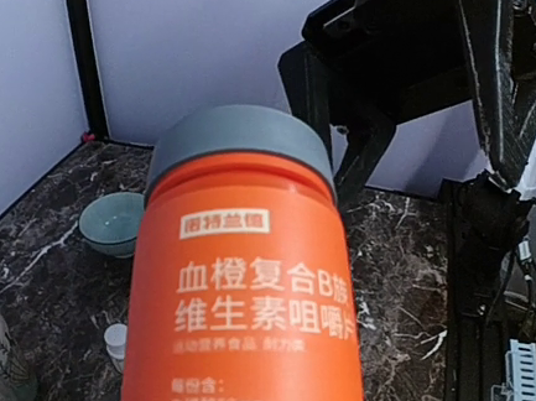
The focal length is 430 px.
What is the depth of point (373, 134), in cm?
19.0
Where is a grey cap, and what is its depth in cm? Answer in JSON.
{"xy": [233, 128], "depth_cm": 9.7}
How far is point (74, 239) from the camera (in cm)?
61.7
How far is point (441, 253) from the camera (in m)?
0.57
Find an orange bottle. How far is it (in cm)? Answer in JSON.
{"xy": [244, 392], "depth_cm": 6.5}
